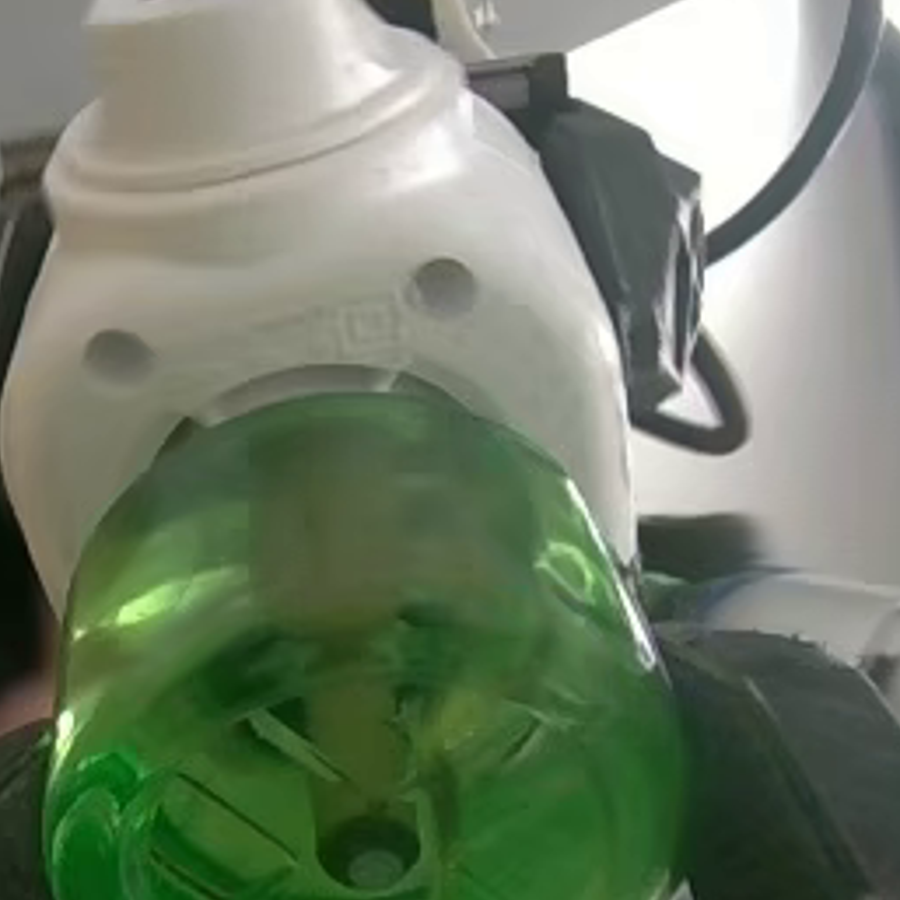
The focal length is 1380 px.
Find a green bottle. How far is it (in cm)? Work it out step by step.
Location: (369, 772)
Endpoints: (57, 724), (677, 724)
Size in pixels = 677 − 57 = 620 px
Real size ≈ 3.9 cm
Depth = focal length × real size / size in pixels = 1380 × 3.9 / 620 = 8.7 cm
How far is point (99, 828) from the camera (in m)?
0.085
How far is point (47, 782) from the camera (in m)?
0.088
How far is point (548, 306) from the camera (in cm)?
11.1
